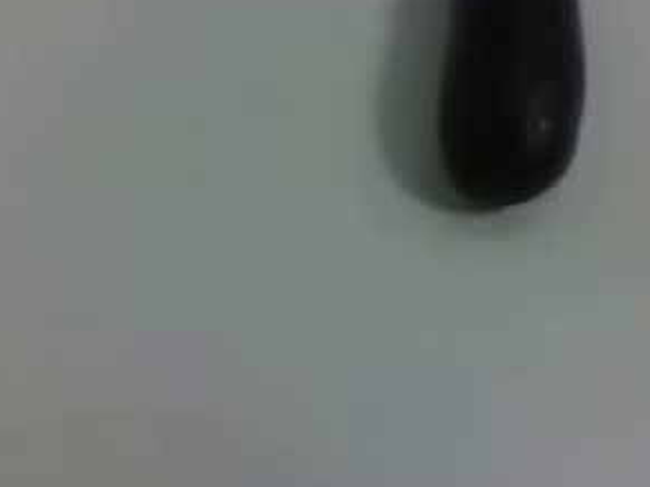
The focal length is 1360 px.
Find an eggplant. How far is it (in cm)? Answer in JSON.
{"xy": [514, 68], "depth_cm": 39.7}
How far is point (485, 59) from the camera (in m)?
0.401
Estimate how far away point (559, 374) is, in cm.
39.0
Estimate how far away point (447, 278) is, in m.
0.405
